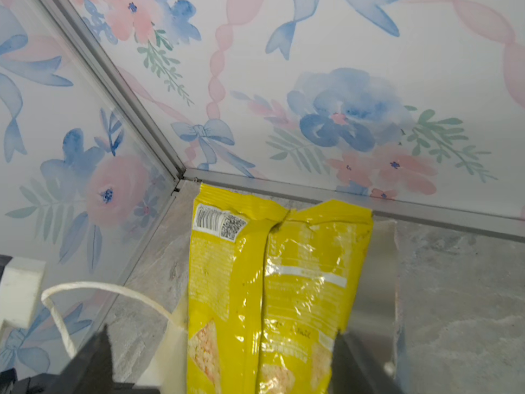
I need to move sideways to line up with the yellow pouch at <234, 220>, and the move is one centimetre to the right.
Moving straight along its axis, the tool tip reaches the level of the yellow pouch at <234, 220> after twelve centimetres.
